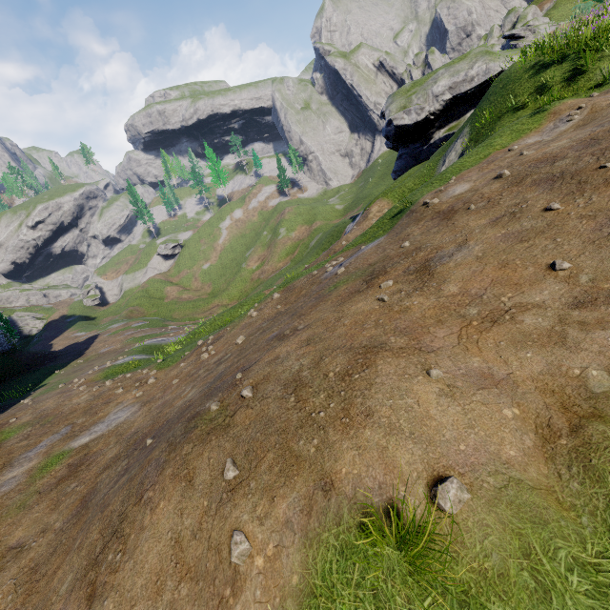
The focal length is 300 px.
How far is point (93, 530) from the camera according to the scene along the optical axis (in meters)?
4.82

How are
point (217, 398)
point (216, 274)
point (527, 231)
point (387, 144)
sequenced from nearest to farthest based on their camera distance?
point (217, 398) < point (527, 231) < point (387, 144) < point (216, 274)

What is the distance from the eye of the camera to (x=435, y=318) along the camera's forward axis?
4.92m

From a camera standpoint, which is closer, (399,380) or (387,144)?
(399,380)

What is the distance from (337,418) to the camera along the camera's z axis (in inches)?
144

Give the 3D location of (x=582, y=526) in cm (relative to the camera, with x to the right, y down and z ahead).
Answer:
(241, 192, 265)

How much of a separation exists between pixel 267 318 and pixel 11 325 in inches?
3137

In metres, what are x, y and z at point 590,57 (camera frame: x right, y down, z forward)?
(11.71, -10.15, 12.52)

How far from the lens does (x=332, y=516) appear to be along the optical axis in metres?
2.99

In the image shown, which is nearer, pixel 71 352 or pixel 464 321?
pixel 464 321

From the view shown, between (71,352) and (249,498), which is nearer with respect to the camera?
(249,498)

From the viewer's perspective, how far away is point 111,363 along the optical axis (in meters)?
19.0

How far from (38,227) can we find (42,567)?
101m

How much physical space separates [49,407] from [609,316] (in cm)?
1796

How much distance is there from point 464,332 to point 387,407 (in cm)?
188

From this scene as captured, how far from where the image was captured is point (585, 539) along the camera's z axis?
258 cm

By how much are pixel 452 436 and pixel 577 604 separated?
137cm

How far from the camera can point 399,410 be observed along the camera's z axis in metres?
3.46

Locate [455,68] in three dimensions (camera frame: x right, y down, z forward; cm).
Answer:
(1210, -1909, 2458)

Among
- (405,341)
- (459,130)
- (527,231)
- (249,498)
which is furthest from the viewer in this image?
(459,130)

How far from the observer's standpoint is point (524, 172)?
8.00m

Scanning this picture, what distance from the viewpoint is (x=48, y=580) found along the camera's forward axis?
191 inches

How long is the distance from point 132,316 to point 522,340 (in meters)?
59.4
